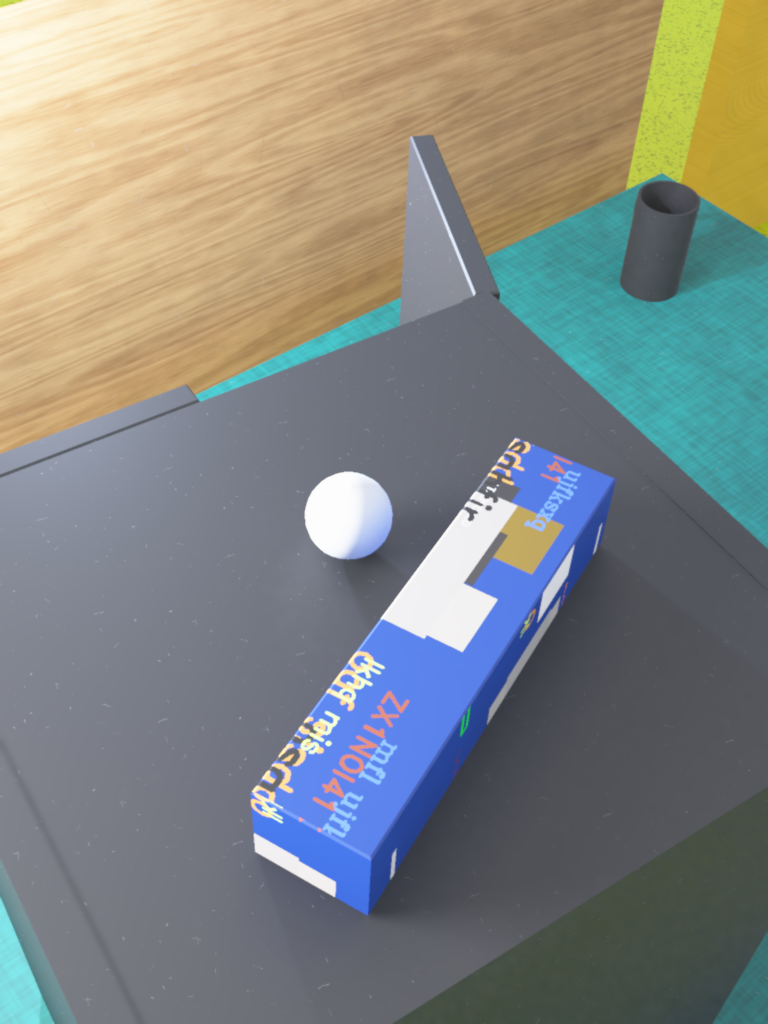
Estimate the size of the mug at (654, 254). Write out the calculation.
True size ~ 13.2 cm
Opposite edges: (643, 300), (673, 182)
Size in pixels = sqrt((673 - 643)**2 + (300 - 182)**2) = 122 px
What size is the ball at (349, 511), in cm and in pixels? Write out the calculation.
True size ~ 3.4 cm
Opposite edges: (349, 473), (349, 558)
Size in pixels = 558 - 473 = 85 px
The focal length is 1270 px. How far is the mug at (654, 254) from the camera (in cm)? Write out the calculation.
Distance from the camera = focal length * true size / size in pixels = 1270 * 13.2 / 122 = 137.4 cm
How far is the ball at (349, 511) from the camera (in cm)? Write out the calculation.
Distance from the camera = focal length * true size / size in pixels = 1270 * 3.4 / 85 = 50.8 cm
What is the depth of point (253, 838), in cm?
43.9
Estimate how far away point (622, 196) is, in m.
1.575
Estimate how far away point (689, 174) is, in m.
2.640
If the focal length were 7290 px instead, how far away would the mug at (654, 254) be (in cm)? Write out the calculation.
Distance from the camera = focal length * true size / size in pixels = 7290 * 13.2 / 122 = 788.8 cm
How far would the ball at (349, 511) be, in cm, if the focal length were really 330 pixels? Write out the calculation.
Distance from the camera = focal length * true size / size in pixels = 330 * 3.4 / 85 = 13.2 cm
